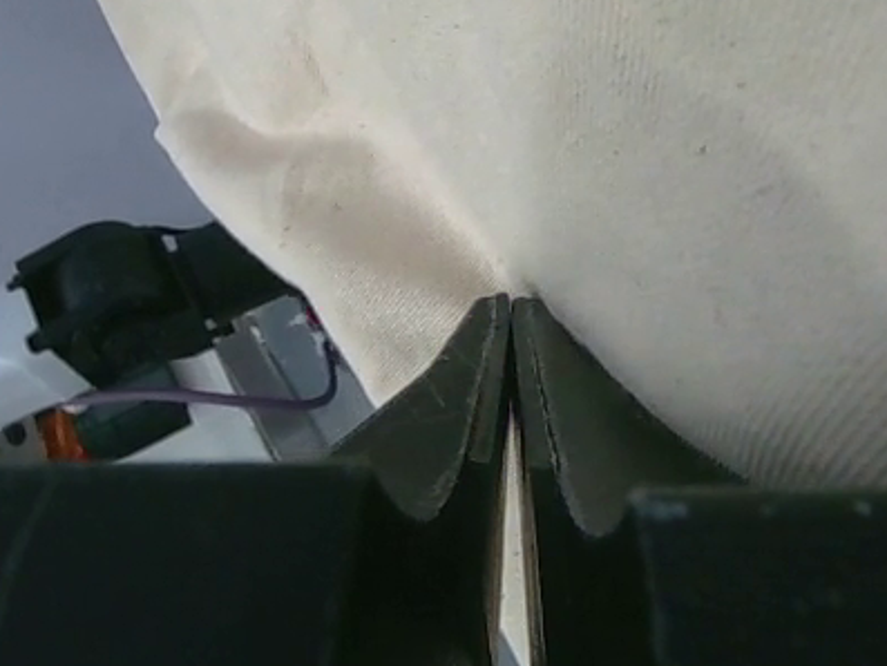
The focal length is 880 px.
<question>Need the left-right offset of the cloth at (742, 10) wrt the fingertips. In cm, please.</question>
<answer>Right by 2.1 centimetres</answer>
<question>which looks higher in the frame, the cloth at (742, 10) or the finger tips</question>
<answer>The cloth at (742, 10)</answer>
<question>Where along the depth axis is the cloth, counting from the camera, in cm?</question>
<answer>About 7.8 centimetres</answer>
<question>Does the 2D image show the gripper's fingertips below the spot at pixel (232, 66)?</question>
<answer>Yes</answer>
